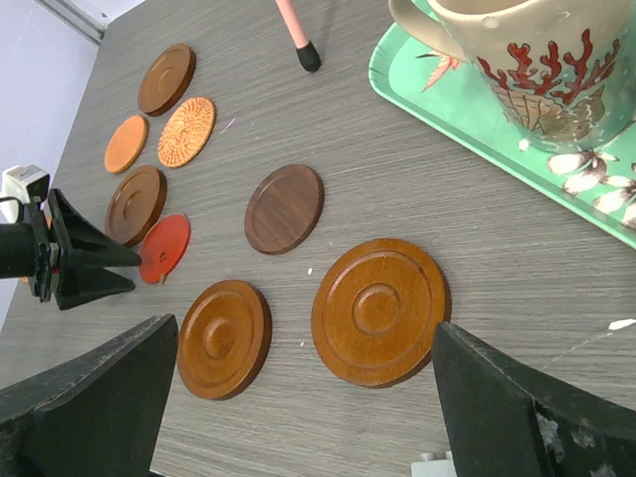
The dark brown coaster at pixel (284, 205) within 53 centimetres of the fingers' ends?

Yep

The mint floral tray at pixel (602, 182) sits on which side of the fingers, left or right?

right

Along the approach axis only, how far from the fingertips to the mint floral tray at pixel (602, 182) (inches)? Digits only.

6

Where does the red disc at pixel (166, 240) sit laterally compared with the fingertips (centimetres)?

left: 16

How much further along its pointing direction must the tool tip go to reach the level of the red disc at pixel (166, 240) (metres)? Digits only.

0.30

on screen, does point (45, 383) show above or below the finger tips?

Below

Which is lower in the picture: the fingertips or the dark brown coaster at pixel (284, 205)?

The fingertips

